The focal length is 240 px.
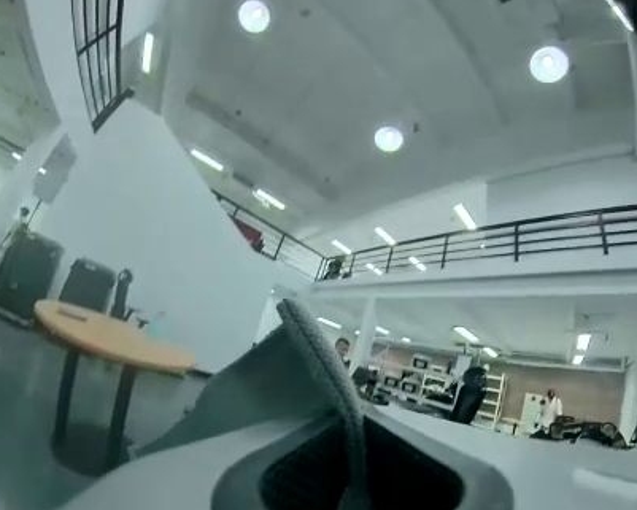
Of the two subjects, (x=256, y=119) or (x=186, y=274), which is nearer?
(x=186, y=274)

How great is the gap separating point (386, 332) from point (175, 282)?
4.65 m

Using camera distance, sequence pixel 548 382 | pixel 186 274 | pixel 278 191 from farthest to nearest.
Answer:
1. pixel 278 191
2. pixel 548 382
3. pixel 186 274

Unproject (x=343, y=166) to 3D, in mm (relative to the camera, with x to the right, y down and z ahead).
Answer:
(601, -2238, 5878)

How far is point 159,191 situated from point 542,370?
8907mm

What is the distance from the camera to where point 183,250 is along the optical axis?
340.2 centimetres

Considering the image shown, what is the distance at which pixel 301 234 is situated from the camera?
8.06 metres

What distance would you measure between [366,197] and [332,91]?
2.58m

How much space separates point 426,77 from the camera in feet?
11.26

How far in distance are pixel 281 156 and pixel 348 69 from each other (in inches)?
116.06

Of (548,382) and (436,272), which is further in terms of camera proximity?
(548,382)

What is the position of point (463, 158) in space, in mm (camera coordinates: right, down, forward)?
(2702, -1946, 4010)

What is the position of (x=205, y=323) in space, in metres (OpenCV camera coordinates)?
(-1.749, 1.007, 3.460)

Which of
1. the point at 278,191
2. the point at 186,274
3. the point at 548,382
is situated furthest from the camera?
the point at 278,191

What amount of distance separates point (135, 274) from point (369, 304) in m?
3.79

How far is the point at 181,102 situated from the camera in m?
5.46

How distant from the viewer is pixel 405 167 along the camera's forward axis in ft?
17.00

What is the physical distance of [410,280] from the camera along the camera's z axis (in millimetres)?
3759

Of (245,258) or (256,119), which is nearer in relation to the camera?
(245,258)

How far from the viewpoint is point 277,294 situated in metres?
6.26

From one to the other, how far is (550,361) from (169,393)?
7.65 metres

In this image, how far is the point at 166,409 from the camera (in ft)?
5.92

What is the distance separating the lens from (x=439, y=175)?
434.4 centimetres
